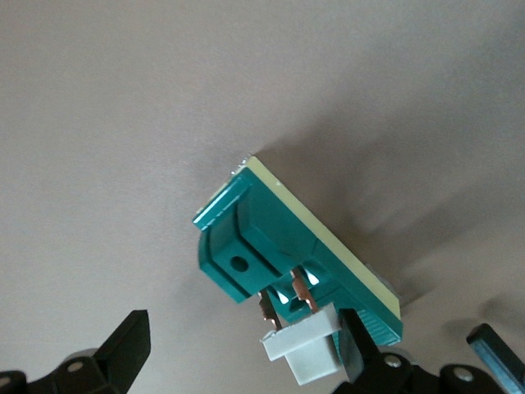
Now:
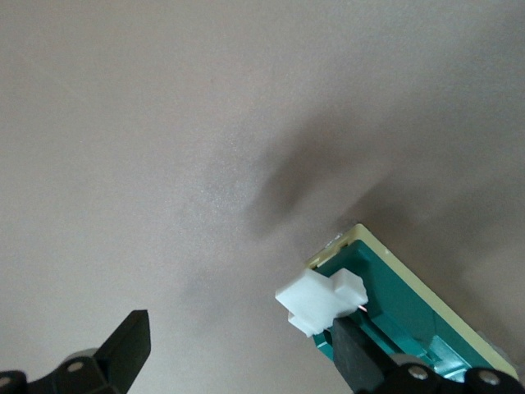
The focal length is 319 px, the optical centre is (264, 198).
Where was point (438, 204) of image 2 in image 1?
[321, 133]
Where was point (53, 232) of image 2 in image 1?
out of view
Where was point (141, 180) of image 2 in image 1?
[50, 118]
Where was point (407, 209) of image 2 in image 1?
[294, 140]
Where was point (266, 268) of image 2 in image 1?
[173, 207]
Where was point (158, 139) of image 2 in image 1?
[62, 71]
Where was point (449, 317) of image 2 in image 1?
[334, 246]
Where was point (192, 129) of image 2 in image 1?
[93, 60]
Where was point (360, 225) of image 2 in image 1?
[254, 157]
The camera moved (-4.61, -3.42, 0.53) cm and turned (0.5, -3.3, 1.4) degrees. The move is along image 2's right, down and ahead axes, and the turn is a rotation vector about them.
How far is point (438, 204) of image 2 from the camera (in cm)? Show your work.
Same point in image 1: (321, 133)
Lens distortion: small
Corrected for the turn = (321, 133) rotated by (-0.5, 3.3, -1.4) degrees = (338, 134)
Shift in x = 338 - 438 = -100 px
Pixels from centre = 338 - 264 = 74 px
Depth = (focal length × move right - pixels from centre × move ahead) / shift = (319 × (-4.61) - 74 × 0.53) / (-100) = (-1470.59 - 39.22) / (-100) = -1509.81 / (-100) = 15.1 cm
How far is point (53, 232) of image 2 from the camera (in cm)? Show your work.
Same point in image 1: out of view, so can't triangulate
Depth ≈ 24.8 cm
